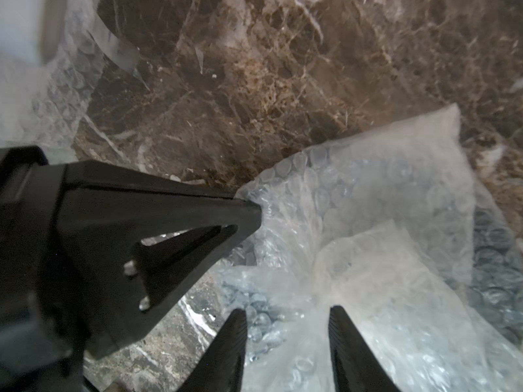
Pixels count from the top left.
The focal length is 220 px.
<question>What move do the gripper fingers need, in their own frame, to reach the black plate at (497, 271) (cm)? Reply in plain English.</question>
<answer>Looks like 10 cm to the right, 1 cm up and 2 cm forward.</answer>
